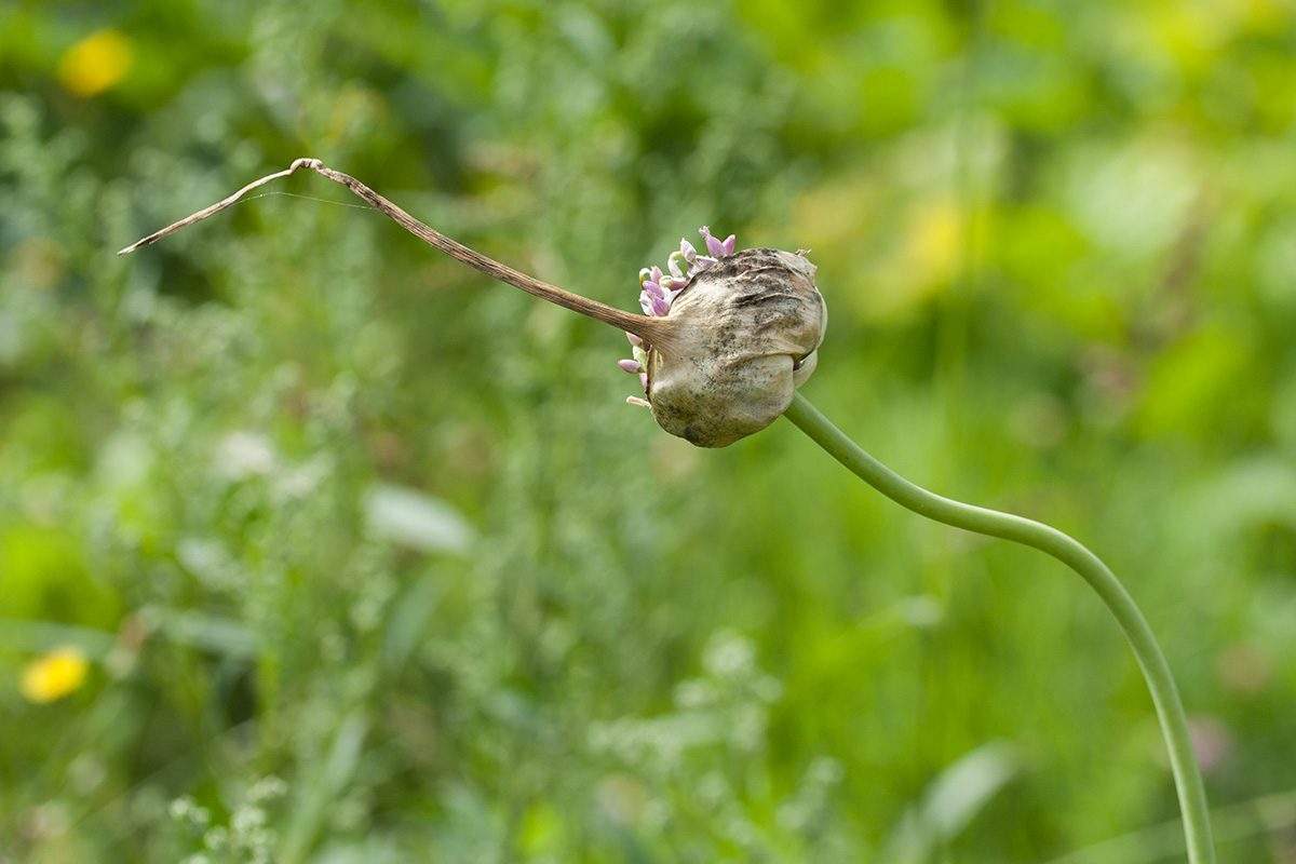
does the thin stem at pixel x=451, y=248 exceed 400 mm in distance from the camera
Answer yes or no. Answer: No.
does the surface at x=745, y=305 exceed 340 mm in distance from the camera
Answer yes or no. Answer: No.
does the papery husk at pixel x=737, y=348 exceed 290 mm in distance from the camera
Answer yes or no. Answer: No.
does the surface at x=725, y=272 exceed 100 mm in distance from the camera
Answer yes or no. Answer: Yes.
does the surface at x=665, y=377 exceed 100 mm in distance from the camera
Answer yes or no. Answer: Yes.
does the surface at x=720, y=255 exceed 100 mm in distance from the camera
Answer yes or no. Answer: Yes.
